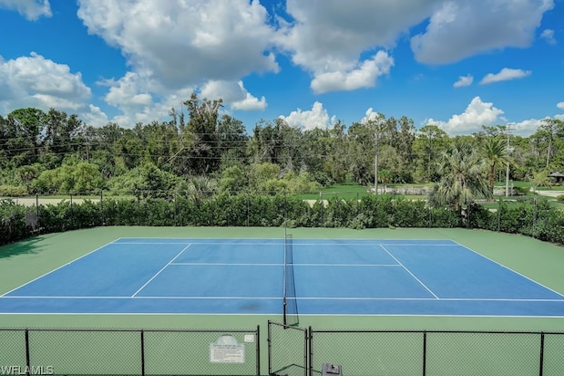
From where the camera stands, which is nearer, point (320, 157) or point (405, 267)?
point (405, 267)

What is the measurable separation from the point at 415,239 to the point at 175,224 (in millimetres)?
15588

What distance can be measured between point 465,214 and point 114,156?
5665 centimetres

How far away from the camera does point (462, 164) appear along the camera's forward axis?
23.3 m

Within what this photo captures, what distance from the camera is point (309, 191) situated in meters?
47.6

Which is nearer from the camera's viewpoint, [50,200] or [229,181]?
[229,181]

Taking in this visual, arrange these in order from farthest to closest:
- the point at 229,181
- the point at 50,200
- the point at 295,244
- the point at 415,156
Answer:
the point at 415,156, the point at 50,200, the point at 229,181, the point at 295,244

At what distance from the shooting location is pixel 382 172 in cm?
5673

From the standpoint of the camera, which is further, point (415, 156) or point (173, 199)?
point (415, 156)

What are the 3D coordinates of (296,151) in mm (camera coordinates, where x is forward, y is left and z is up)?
(62451, -2434, 6037)

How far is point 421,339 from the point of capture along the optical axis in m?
9.27

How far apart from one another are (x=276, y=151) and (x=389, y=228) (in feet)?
128

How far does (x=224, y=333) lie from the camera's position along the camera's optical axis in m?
9.71

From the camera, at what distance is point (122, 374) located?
7842 mm

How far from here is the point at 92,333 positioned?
9726 mm

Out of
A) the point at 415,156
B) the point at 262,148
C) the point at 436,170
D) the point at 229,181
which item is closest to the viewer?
the point at 436,170

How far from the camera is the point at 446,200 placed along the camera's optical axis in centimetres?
2407

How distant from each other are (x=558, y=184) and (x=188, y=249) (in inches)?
2734

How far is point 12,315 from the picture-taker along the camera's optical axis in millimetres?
11182

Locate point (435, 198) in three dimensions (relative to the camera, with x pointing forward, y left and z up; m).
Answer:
(24.65, -10.12, -0.69)

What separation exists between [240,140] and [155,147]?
15.7 meters

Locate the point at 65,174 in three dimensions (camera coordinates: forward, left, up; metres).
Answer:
(42.52, 24.74, 1.51)

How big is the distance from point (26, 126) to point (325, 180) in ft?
178
